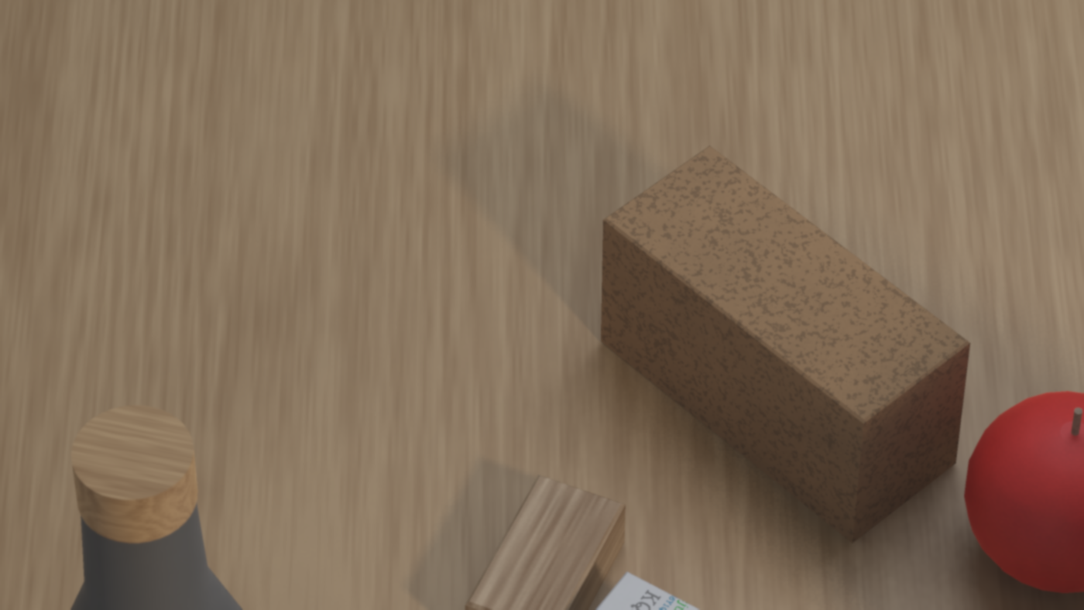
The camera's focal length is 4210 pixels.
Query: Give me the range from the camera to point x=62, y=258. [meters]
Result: about 1.39 m
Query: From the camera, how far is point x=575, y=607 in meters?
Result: about 1.27 m
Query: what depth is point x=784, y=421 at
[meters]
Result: about 1.30 m
